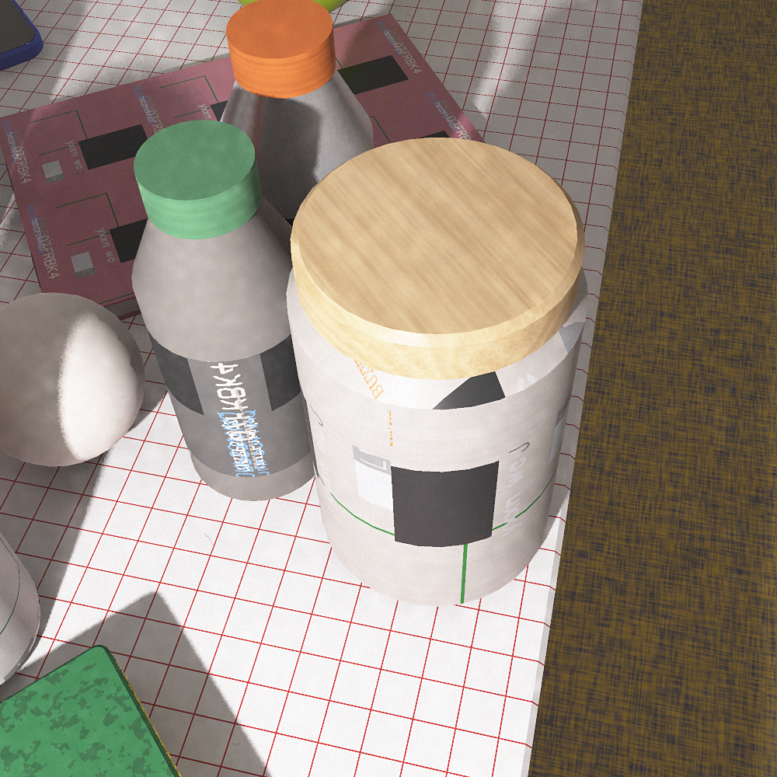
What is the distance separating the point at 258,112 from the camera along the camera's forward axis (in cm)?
29.1

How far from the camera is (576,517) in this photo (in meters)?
1.126

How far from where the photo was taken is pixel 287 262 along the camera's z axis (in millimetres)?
271

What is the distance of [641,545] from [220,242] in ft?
3.045

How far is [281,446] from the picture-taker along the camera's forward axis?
12.39 inches

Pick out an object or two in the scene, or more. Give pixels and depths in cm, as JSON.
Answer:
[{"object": "ball", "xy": [65, 379], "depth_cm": 30.7}, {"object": "jar", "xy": [437, 360], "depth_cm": 21.5}]

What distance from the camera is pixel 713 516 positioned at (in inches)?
44.16

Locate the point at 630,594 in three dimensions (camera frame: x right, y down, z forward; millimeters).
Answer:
(255, 216, 1069)

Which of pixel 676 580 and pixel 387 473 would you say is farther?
pixel 676 580

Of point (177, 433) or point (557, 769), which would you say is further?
point (557, 769)

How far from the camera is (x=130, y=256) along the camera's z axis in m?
0.391

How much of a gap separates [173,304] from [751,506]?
0.990m

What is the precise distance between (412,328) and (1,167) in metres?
0.298

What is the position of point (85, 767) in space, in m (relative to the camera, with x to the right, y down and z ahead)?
(-0.078, 0.097, 0.260)

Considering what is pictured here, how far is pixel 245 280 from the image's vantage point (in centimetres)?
26.2

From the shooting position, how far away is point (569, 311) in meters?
0.230

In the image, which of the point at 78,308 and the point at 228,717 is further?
the point at 78,308

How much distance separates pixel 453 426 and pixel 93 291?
20.1 centimetres
